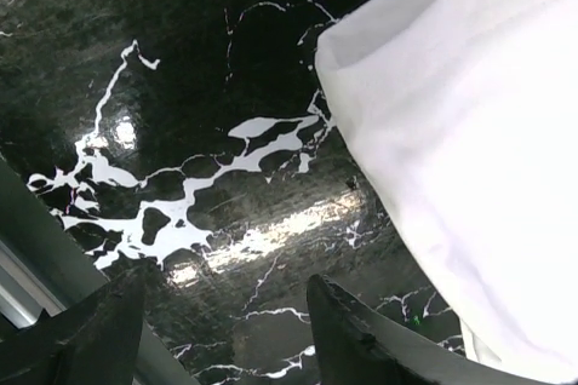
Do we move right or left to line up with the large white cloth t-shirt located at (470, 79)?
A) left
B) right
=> B)
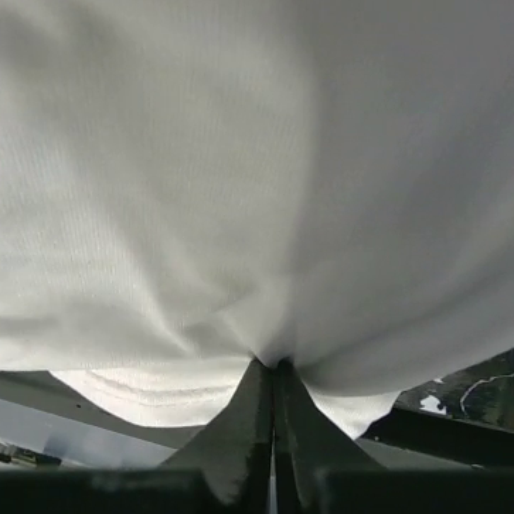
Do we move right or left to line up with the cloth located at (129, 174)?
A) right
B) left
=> B)
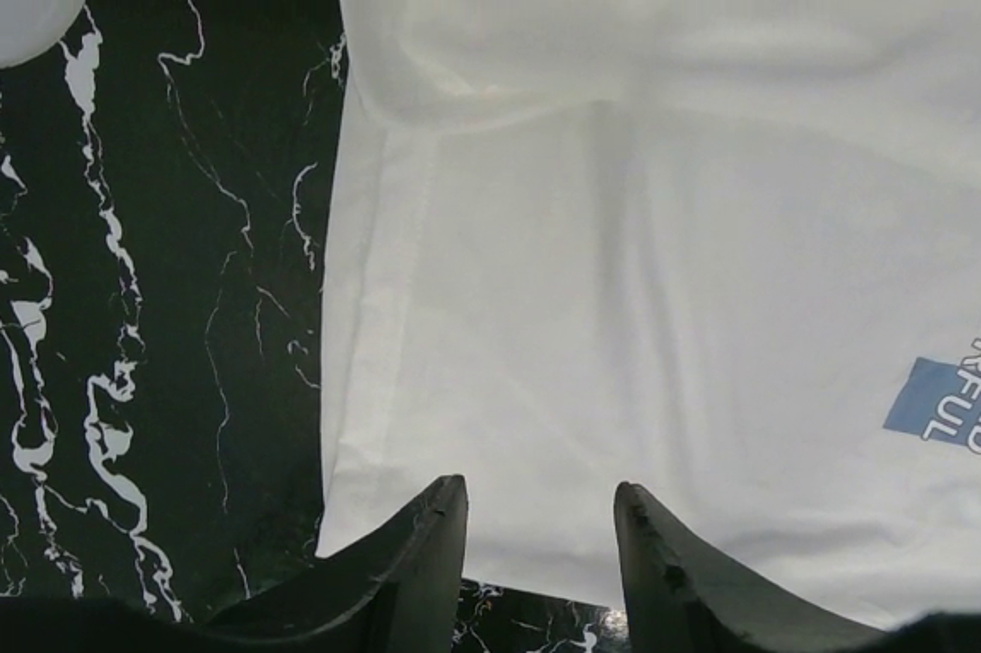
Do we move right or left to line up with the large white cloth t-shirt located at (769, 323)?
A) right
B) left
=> A)
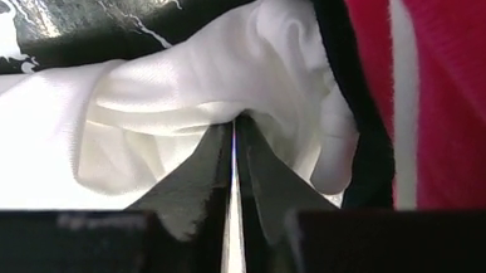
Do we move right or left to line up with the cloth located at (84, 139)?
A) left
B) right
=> A)
